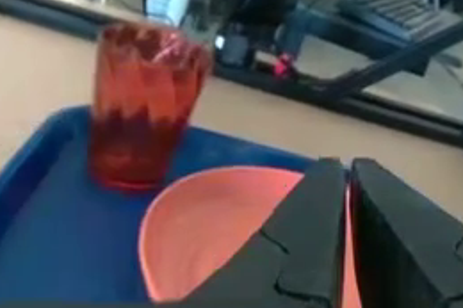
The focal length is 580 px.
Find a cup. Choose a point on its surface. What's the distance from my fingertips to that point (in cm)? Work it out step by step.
Where the fingertips would meet: at (349, 185), depth ≈ 11.0 cm
Cup: at (145, 105), depth ≈ 48.7 cm
Ahead = object depth - fingertip depth = 48.7 - 11.0 = 37.7 cm
Right of the fingertips ≈ -13.7 cm
Down from the fingertips ≈ -0.1 cm
Straight-line distance = sqrt(ahead^2 + right^2 + down^2) = sqrt(37.7^2 + (-13.7)^2 + (-0.1)^2) = 40.1 cm
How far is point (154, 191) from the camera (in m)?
0.528
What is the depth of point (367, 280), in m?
0.090
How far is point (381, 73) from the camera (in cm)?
91.4
